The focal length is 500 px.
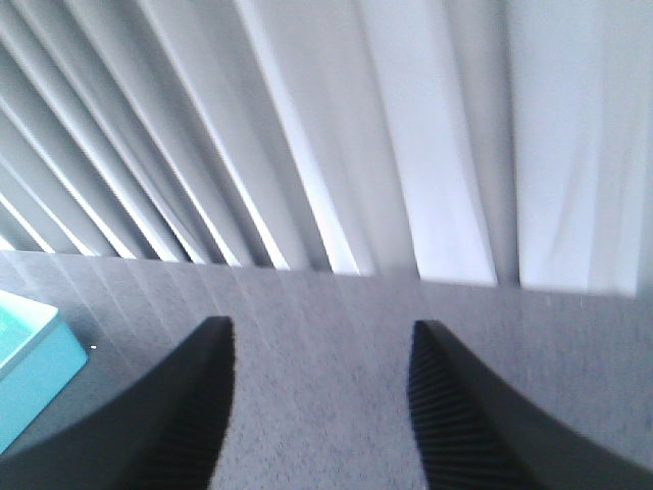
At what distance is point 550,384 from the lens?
0.543 meters

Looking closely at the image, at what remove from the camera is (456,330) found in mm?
628

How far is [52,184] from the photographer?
85.7 cm

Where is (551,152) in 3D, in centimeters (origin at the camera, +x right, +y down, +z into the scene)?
(23.0, -8.1, 50.9)

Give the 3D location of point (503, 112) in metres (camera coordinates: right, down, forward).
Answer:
(0.187, -0.125, 0.525)

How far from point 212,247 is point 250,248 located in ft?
0.222

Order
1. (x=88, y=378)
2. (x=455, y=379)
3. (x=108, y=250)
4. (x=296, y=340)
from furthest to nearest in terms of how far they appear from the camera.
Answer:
1. (x=108, y=250)
2. (x=88, y=378)
3. (x=296, y=340)
4. (x=455, y=379)

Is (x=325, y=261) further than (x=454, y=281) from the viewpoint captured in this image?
Yes

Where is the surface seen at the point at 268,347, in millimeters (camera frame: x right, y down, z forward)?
(-74, 157, 689)

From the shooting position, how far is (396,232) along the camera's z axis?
27.42 inches

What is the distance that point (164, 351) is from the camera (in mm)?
744

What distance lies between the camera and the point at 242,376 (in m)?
0.664

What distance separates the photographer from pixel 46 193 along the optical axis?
86.4cm

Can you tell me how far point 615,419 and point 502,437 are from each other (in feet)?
1.725

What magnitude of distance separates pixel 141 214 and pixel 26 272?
0.369 meters

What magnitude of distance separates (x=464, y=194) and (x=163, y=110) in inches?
15.88

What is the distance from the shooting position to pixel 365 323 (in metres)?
0.676

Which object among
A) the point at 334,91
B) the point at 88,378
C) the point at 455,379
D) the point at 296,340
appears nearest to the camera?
the point at 455,379

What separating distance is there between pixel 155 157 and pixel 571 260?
22.57 inches

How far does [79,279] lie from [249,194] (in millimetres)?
447

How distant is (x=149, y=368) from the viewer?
28.75 inches

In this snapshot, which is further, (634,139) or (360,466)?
(360,466)

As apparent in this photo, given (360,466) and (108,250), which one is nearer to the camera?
(360,466)
